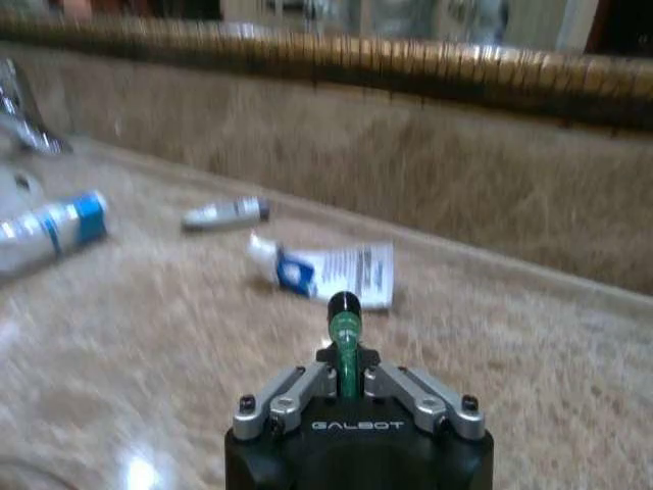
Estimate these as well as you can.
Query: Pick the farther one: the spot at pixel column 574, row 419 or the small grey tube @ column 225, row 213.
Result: The small grey tube @ column 225, row 213
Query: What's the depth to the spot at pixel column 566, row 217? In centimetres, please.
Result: About 37.5 cm
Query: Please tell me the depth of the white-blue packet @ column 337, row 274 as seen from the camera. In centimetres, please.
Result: About 34.3 cm
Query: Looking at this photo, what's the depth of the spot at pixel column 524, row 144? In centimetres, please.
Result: About 37.1 cm
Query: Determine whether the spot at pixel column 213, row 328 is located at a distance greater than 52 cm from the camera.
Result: No
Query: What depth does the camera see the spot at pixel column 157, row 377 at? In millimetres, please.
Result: About 250 mm
